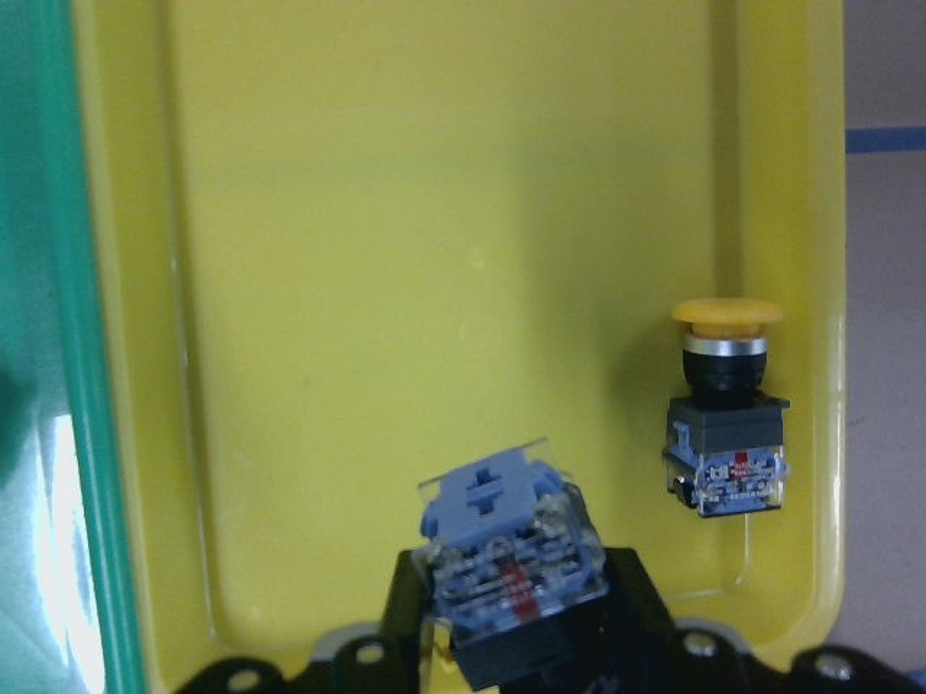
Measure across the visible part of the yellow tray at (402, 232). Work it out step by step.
Physical size ≈ 25.0 cm
Edges: (110, 345), (841, 333)
Size in pixels = √((841 - 110)² + (345 - 333)²) = 731 px
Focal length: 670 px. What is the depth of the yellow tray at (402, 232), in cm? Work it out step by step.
Depth = focal length × physical size / size in pixels = 670 × 25.0 / 731 = 22.9 cm
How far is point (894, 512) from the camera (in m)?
0.289
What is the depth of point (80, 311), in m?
0.206
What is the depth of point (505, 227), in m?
0.252
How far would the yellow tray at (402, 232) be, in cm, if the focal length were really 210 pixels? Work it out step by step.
Depth = focal length × physical size / size in pixels = 210 × 25.0 / 731 = 7.2 cm
